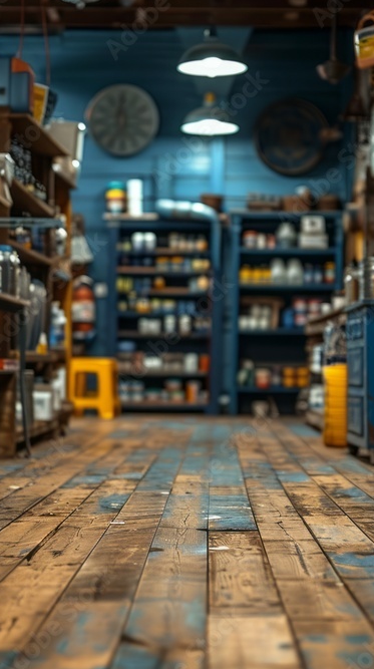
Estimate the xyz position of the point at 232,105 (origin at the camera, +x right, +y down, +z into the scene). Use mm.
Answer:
(555, -2810, 13529)

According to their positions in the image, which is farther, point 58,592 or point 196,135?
point 196,135

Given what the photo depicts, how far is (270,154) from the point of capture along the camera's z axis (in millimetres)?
13472

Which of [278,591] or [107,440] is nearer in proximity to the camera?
[278,591]

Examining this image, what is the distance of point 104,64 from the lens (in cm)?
1358

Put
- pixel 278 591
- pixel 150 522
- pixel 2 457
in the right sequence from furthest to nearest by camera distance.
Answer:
pixel 2 457 → pixel 150 522 → pixel 278 591

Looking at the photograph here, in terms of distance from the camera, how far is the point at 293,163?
13.4 metres

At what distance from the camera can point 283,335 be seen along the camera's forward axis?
44.0 feet

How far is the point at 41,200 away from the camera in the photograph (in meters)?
8.58

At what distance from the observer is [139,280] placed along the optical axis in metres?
13.3

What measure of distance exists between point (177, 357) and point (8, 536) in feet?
30.8

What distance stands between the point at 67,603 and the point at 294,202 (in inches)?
415

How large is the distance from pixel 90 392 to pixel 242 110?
3.93 meters

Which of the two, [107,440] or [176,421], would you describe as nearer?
[107,440]

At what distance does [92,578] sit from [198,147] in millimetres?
11008

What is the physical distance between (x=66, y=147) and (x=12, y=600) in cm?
724

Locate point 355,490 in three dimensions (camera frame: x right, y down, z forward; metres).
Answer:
(0.78, 0.73, 5.09)

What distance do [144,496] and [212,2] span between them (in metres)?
6.94

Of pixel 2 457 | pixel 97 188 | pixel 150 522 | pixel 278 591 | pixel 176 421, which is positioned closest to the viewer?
pixel 278 591

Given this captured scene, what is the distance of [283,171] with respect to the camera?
1341 centimetres

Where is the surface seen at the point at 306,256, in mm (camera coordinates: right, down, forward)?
(1437, -942, 13234)

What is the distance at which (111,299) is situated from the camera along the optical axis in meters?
13.0

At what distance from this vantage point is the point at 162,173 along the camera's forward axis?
44.2 feet
